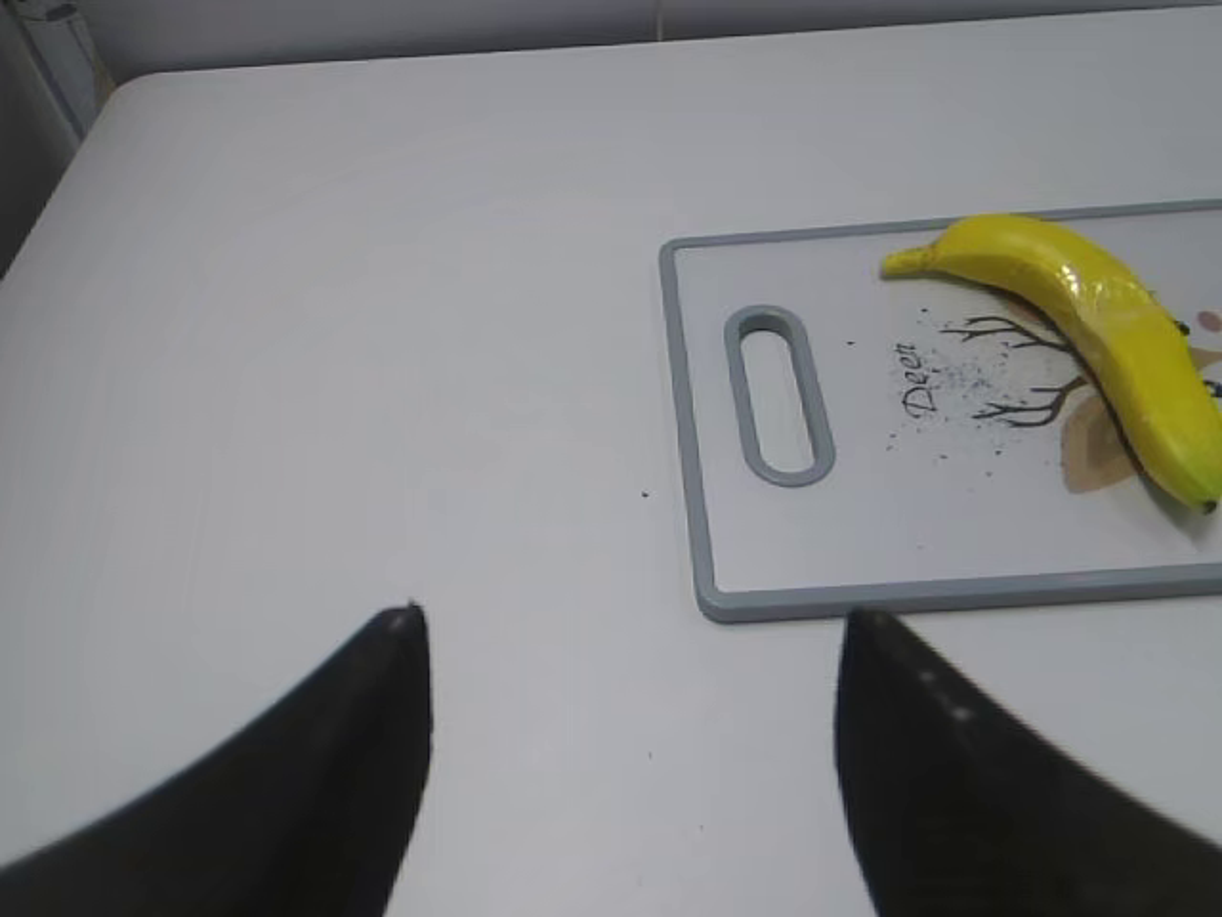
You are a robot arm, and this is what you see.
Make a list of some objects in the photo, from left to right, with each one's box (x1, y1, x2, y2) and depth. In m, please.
1. white cutting board: [663, 203, 1222, 621]; 0.403 m
2. yellow banana: [882, 214, 1222, 510]; 0.402 m

